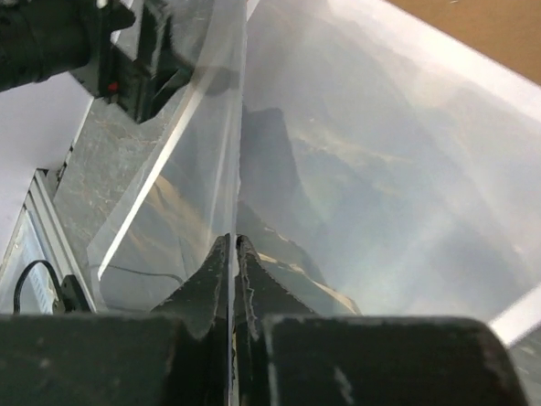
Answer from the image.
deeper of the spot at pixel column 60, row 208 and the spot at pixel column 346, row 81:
The spot at pixel column 60, row 208.
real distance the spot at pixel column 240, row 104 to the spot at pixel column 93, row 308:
31.8 centimetres.
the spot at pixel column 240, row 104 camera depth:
33.0 centimetres.
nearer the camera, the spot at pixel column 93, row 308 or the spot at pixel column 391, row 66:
The spot at pixel column 391, row 66.
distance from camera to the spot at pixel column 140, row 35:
26.0 centimetres.
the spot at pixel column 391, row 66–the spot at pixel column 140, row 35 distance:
16.6 centimetres.
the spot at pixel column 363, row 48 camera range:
26.3 centimetres.
